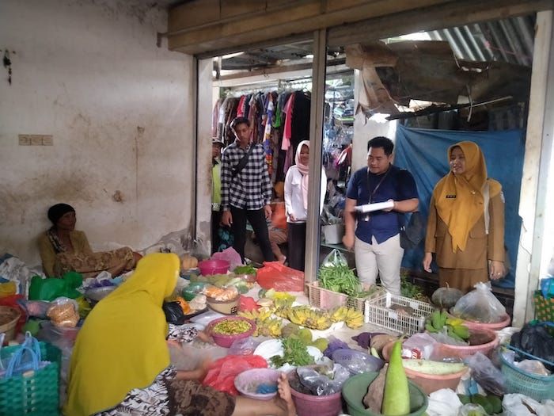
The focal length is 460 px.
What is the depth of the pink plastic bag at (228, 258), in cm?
551.2
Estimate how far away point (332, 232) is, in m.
5.45
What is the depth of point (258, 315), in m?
4.00
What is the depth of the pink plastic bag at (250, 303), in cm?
423.4
